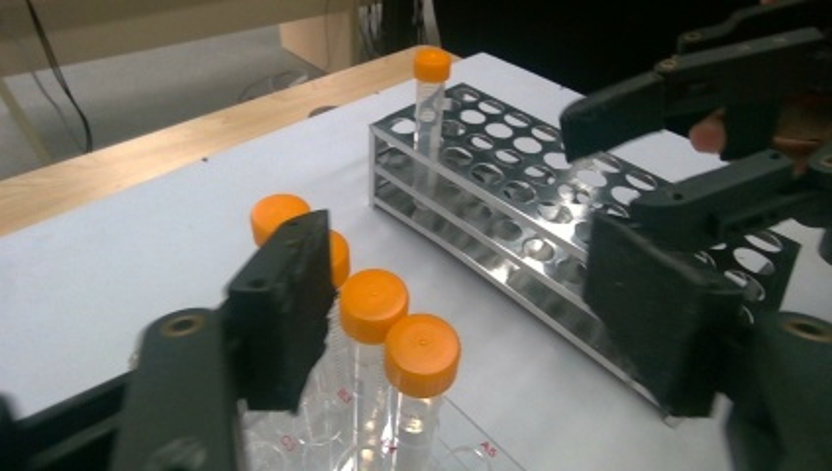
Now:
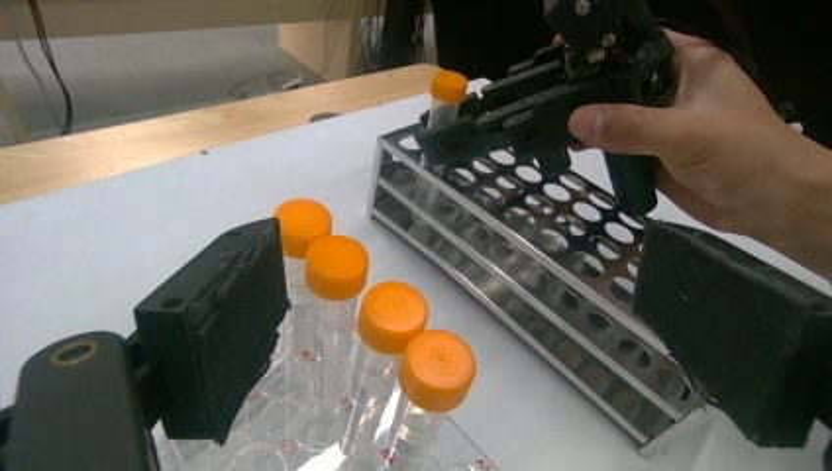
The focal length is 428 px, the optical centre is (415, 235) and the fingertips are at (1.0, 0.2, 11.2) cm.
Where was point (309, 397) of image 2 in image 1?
[317, 392]
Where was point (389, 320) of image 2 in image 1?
[367, 310]
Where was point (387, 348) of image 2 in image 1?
[369, 338]
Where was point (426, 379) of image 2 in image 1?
[409, 366]
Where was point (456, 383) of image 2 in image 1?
[440, 367]
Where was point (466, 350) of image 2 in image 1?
[449, 332]
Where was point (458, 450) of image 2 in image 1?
[462, 433]
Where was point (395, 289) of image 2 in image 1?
[373, 277]
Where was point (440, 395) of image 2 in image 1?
[425, 380]
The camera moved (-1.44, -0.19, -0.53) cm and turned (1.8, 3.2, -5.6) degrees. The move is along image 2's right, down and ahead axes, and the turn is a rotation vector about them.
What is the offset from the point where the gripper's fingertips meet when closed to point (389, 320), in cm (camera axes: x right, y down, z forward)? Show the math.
In image 1: (367, 310)
Lens distortion: small
Corrected for the turn = (367, 310) rotated by (-1.8, -3.2, 5.6) degrees = (334, 318)
Shift in x = 334 - 389 = -55 px
Pixels from centre = 334 - 415 = -81 px
Depth = (focal length * move right - pixels from centre * move ahead) / shift = (428 * (-1.44) - (-81) * (-0.53)) / (-55) = (-616.32 - 42.93) / (-55) = -659.25 / (-55) = 12.0 cm
Right of the camera = (x - centre x) * depth / focal length = (389 - 415) * 12.0 / 428 = -0.7 cm
Down from the camera = (y - centre y) * depth / focal length = (320 - 235) * 12.0 / 428 = 2.4 cm
Offset = (right, down, depth) - fingertips = (-0.7, 2.4, 12.0) - (1.0, 0.2, 11.2) = (-1.7, 2.2, 0.8) cm
Would the fingertips close on that exact spot? no
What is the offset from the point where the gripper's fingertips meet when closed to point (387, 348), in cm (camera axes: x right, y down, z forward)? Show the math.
In image 1: (369, 338)
Lens distortion: small
Corrected for the turn = (369, 338) rotated by (-1.8, -3.2, 5.6) degrees = (334, 347)
Shift in x = 334 - 387 = -53 px
Pixels from centre = 334 - 415 = -81 px
Depth = (focal length * move right - pixels from centre * move ahead) / shift = (428 * (-1.44) - (-81) * (-0.53)) / (-53) = (-616.32 - 42.93) / (-53) = -659.25 / (-53) = 12.4 cm
Right of the camera = (x - centre x) * depth / focal length = (387 - 415) * 12.4 / 428 = -0.8 cm
Down from the camera = (y - centre y) * depth / focal length = (348 - 235) * 12.4 / 428 = 3.3 cm
Offset = (right, down, depth) - fingertips = (-0.8, 3.3, 12.4) - (1.0, 0.2, 11.2) = (-1.8, 3.1, 1.2) cm
Would the fingertips close on that exact spot? no
